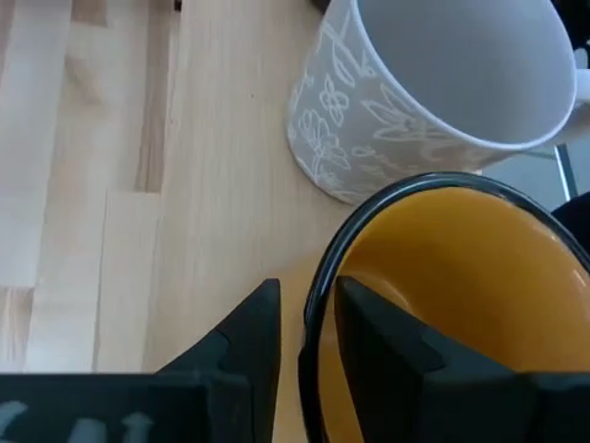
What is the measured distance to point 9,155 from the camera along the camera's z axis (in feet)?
0.98

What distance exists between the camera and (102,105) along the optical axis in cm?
33.6

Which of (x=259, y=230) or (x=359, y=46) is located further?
(x=259, y=230)

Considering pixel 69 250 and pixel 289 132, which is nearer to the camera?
pixel 289 132

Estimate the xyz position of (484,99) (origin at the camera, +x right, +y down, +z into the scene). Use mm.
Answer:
(85, -55, 185)

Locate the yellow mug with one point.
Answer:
[476,307]

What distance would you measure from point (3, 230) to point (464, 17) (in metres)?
0.32

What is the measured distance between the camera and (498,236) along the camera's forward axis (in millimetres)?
132

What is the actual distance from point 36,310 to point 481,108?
30.9cm

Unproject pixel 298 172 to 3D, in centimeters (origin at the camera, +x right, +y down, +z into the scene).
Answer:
(0.1, -2.6, 21.3)

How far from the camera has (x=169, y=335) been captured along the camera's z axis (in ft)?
0.54

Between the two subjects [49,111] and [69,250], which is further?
[49,111]

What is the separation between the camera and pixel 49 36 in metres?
0.34

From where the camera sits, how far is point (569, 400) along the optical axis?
3.7cm

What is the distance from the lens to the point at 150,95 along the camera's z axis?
1.163 feet

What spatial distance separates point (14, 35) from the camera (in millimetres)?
326

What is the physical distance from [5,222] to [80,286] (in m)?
0.07

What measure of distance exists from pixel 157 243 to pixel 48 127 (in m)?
0.22
